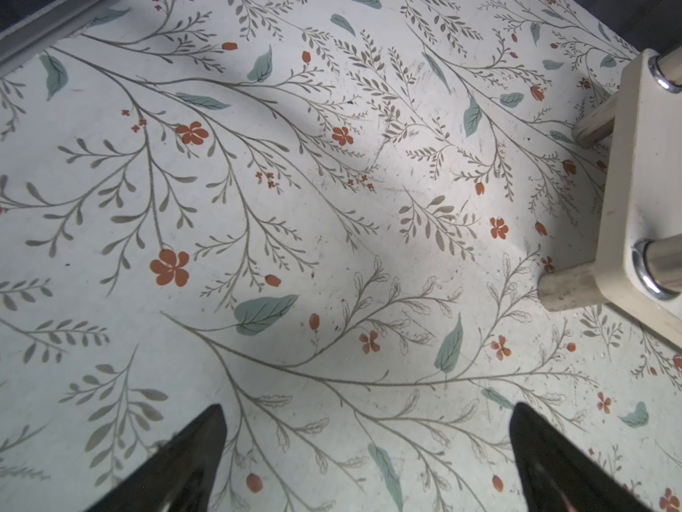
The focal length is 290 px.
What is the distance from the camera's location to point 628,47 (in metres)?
0.311

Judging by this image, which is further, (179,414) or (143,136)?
(143,136)

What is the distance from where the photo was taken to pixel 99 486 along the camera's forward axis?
0.127 metres

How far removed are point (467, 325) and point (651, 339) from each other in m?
0.162

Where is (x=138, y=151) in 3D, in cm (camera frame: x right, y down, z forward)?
(-10.9, -5.3, 16.8)

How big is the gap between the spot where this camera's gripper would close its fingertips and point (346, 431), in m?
0.063

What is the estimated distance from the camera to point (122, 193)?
16.1cm

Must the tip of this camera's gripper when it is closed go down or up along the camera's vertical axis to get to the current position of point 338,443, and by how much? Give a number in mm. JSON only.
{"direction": "down", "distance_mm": 37}

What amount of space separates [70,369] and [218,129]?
132 millimetres

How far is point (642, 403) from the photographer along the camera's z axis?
18.3 centimetres

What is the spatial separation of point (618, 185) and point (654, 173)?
25mm

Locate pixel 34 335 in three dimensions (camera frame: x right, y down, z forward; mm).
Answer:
(-131, 32, 138)

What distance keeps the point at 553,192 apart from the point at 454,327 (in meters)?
0.146

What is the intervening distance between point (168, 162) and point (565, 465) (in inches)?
8.11

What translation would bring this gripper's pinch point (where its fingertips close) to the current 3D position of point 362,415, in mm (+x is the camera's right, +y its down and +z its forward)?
(4, 27, 57)

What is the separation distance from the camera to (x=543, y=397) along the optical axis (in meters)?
0.171

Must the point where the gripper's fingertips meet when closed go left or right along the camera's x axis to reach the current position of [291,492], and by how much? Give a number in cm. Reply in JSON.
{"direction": "left", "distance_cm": 3.1}

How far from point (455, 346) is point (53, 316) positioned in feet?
0.658

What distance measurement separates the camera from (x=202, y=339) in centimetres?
14.8

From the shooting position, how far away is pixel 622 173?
6.11 inches

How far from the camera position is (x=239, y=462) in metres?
0.137

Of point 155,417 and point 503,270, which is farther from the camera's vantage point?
point 503,270

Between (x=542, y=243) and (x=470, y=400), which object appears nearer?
(x=470, y=400)

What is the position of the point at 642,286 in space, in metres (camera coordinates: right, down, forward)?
(0.147, 0.014, 0.127)

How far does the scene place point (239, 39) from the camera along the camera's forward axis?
0.202 metres
